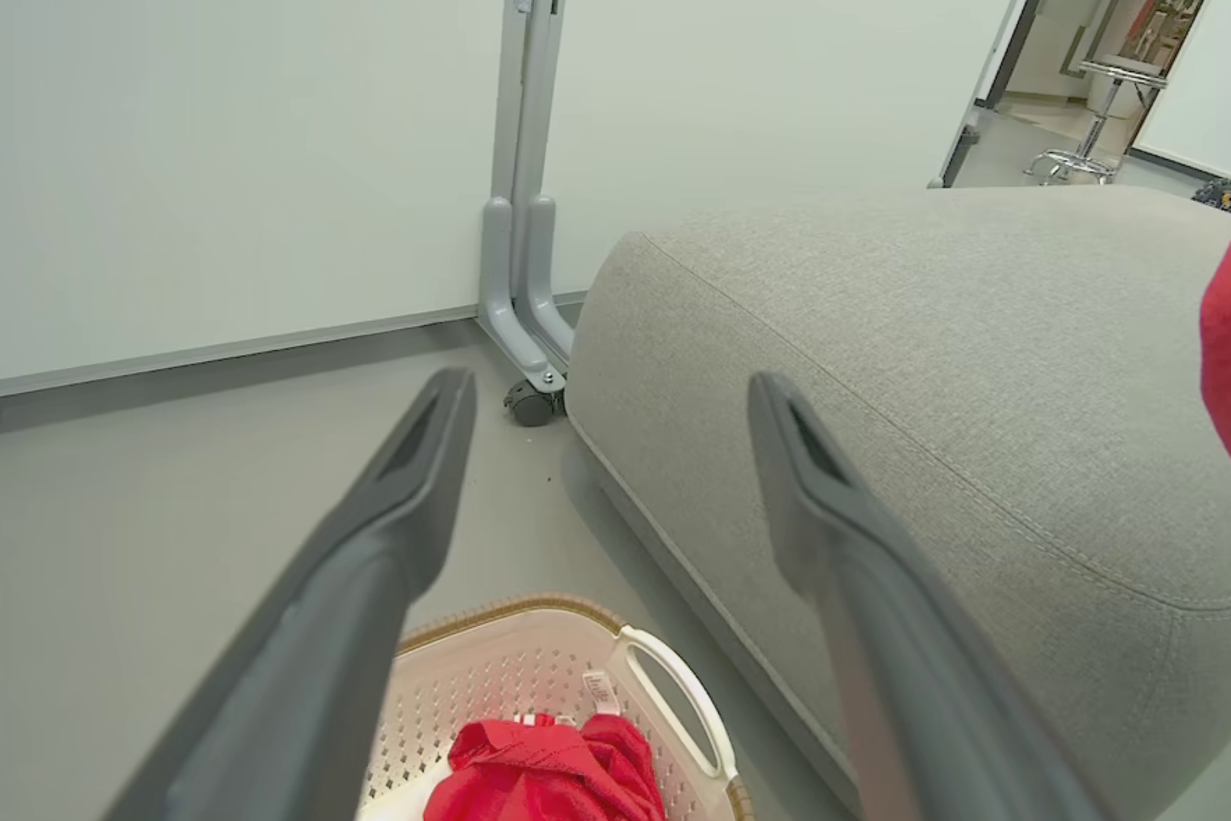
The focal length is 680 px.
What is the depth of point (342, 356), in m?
0.94
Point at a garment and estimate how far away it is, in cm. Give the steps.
Position in the image: (544, 806)
Opposite edges: (432, 796), (660, 796)
Apparent size = 660 − 432 = 228 px
Physical size ≈ 14.8 cm
Depth = focal length × physical size ÷ apparent size = 680 × 14.8 ÷ 228 = 44.1 cm
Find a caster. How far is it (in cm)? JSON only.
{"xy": [531, 406], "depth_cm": 85.8}
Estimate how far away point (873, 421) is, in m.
0.43
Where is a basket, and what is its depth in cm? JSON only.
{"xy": [495, 664], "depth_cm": 48.6}
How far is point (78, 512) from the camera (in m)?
0.66
